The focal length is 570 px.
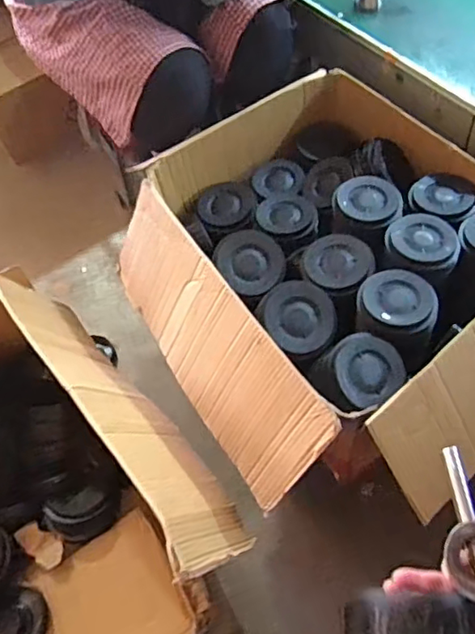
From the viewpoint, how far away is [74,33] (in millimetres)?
1109

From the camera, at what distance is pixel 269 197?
1133mm

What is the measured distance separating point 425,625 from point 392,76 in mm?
1023

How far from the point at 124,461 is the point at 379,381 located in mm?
369

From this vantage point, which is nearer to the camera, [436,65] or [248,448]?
[248,448]

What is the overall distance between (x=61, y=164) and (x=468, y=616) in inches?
77.03

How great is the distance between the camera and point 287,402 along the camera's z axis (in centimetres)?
83.1

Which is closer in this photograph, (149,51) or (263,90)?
(149,51)

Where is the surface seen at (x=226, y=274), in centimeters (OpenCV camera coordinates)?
(-1.5, -7.6, 96.6)

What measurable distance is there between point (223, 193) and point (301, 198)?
16.0 cm

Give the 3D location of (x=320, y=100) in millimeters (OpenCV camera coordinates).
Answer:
(174, -447, 1124)

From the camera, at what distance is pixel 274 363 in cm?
83.6

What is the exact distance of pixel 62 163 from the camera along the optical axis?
2.066 metres

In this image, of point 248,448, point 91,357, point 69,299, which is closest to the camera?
point 248,448

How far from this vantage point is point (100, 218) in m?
1.934

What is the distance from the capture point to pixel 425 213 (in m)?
0.973

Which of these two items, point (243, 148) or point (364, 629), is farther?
point (243, 148)

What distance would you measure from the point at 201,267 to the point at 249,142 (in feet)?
1.206

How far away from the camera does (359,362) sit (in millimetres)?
832

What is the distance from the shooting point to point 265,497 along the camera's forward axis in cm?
88.4

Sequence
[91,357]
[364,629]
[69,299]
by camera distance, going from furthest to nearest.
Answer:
[69,299], [91,357], [364,629]

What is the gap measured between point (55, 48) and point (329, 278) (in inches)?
28.92

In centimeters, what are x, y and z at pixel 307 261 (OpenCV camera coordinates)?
(12.2, -9.6, 94.9)
